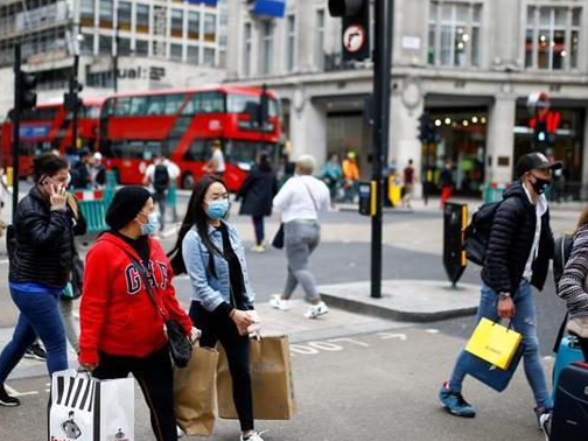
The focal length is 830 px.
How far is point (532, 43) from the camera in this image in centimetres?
4057

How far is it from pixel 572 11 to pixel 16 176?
33.1 m

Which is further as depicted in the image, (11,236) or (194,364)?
(11,236)

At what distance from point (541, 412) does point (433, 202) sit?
32.1m

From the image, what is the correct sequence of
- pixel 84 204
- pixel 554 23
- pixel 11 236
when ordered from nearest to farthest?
1. pixel 11 236
2. pixel 84 204
3. pixel 554 23

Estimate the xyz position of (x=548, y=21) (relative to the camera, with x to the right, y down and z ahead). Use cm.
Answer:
(1256, -980, 4049)

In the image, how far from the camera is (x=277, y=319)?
9457 mm

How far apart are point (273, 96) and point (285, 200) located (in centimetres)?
2525

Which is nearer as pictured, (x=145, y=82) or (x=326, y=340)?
(x=326, y=340)

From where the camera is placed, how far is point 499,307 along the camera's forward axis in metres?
5.41

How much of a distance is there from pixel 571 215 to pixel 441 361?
2357 centimetres

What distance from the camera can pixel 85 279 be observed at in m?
4.19

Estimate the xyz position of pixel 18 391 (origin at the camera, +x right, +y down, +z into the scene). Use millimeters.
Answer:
(-2108, 1306, 6375)

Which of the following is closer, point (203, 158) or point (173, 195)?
point (173, 195)

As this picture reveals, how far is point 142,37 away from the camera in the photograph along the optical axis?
247 ft

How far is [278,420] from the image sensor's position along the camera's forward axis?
221 inches

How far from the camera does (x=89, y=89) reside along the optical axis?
2429 inches

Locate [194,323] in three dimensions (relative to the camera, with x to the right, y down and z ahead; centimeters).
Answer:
(-60, 62, 501)

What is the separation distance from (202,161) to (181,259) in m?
29.2

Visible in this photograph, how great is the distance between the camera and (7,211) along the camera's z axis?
80.3 feet

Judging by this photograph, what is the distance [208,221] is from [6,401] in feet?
7.41

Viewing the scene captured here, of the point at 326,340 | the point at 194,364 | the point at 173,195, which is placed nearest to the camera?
the point at 194,364

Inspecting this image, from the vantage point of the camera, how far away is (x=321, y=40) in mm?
43365
